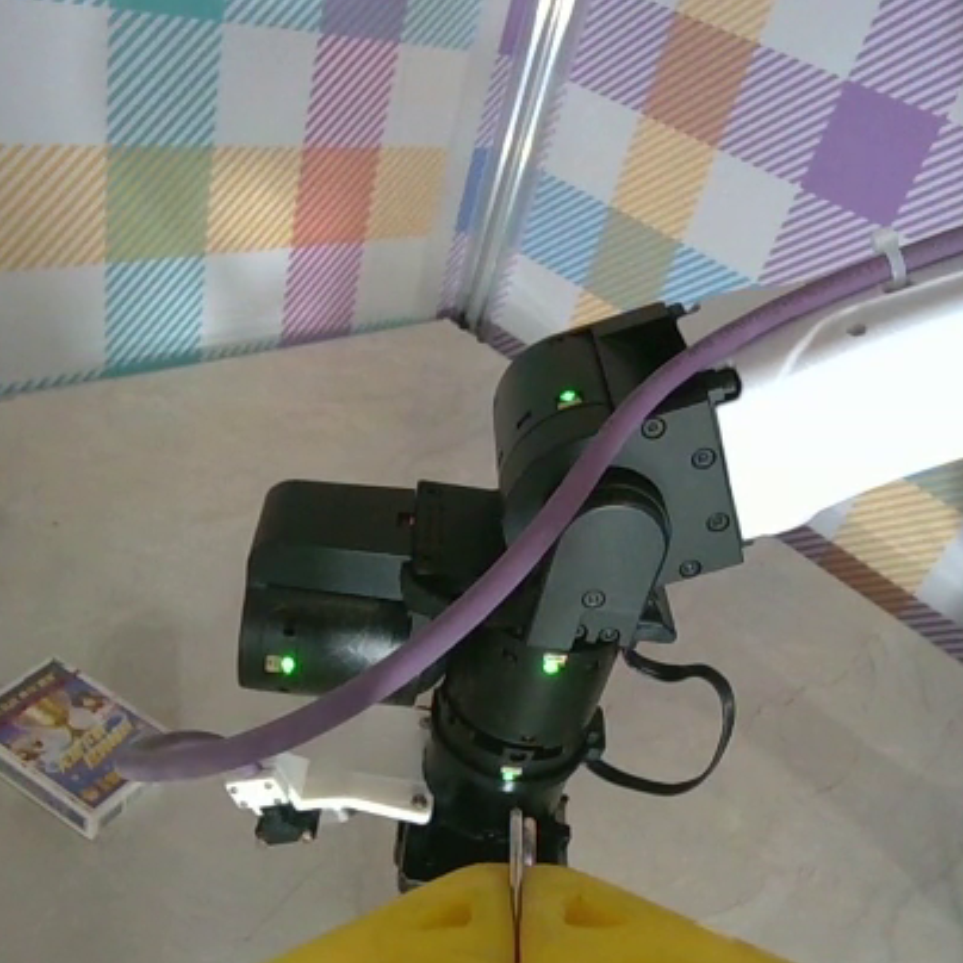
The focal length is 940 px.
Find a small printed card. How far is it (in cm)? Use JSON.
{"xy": [51, 744], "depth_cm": 43.8}
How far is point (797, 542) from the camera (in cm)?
89.4
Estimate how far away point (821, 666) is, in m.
0.69
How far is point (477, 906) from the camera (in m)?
0.08
